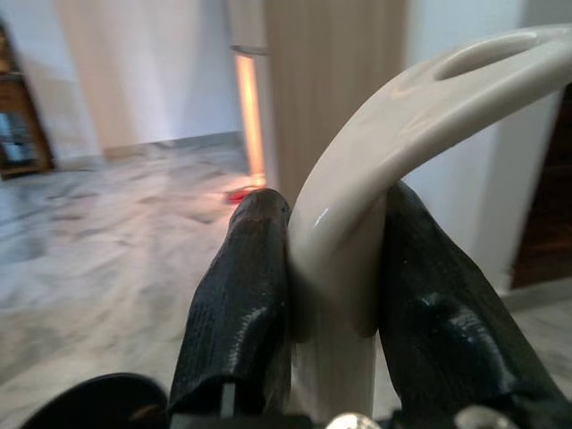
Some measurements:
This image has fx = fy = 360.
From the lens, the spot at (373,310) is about 2.9 in away.
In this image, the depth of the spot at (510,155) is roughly 32.9 in.
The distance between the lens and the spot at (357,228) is 2.4 in.
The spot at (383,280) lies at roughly 2.7 in from the camera.
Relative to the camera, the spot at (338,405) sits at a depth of 3.6 in.
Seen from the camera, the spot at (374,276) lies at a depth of 2.7 in.
